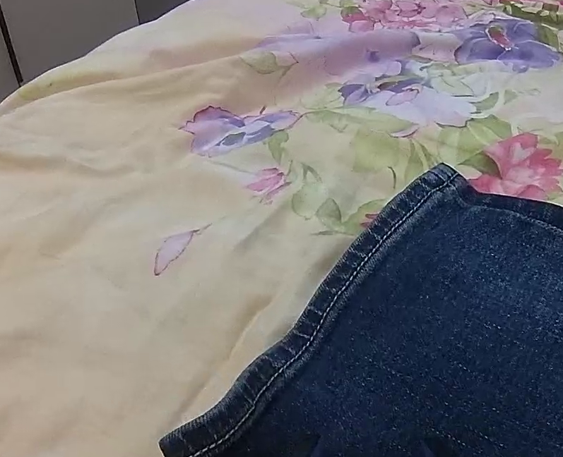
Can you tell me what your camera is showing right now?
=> Part of a dark blue denim garment is lying on a pale yellow cloth printed with pink and purple flowers.
Would you say pixel column 30, row 362 lies more than 10 cm from where the camera is?
=> yes
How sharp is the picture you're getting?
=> Slightly soft and grainy
Could you estimate how far the floral quilt located at column 50, row 274 is from the camera (centimetres)? Tell me briefly.
=> Around 21.6 cm.
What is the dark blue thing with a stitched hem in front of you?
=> It is a piece of denim clothing, probably a pair of jeans.
